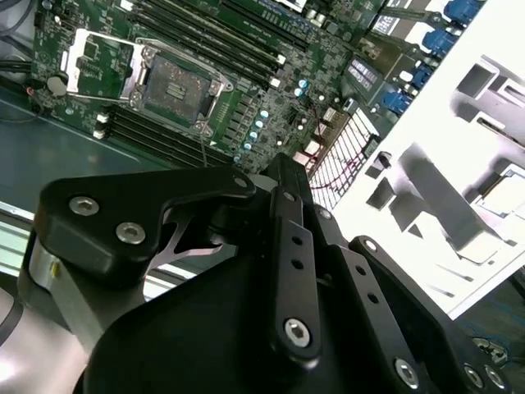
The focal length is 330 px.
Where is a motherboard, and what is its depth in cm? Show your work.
Position in the image: (183, 82)
Endpoints: (43, 86), (343, 86)
Span in pixels = 343 - 43 = 300 px
Real span ≈ 31.4 cm
Depth = focal length * real span / span in pixels = 330 * 31.4 / 300 = 34.5 cm
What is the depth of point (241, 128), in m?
0.355
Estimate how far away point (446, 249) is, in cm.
46.0
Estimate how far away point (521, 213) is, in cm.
42.3
